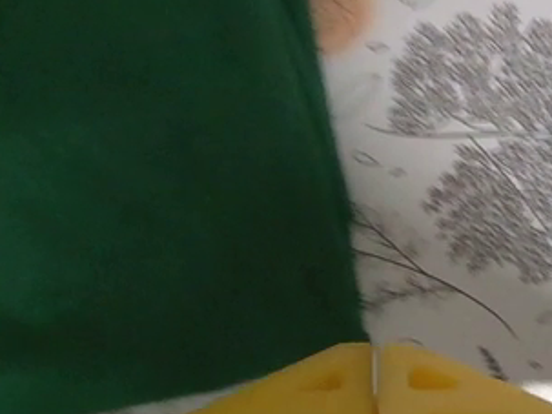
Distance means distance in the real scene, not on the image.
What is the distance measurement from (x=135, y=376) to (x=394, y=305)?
0.258ft

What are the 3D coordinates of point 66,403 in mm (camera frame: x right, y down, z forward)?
(-59, 55, 219)

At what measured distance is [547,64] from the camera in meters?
0.22

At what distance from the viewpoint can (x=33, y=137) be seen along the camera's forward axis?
21.6cm

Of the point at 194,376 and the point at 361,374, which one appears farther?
the point at 194,376

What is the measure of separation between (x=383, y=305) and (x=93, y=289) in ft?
0.28

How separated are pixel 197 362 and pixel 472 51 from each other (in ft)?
0.42

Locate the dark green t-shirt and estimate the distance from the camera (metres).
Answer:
(28, 81), 0.217 metres

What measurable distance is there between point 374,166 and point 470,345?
63 mm

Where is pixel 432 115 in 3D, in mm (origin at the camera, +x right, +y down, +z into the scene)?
(51, -30, 226)

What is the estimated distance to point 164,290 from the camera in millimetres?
213

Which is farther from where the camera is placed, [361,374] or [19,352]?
[19,352]

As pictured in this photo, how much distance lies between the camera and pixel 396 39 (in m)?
0.23

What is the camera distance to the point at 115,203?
214 mm

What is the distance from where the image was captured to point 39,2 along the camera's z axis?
217 millimetres

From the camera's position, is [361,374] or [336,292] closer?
[361,374]

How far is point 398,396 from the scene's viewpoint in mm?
77

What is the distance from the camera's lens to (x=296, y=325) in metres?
0.21
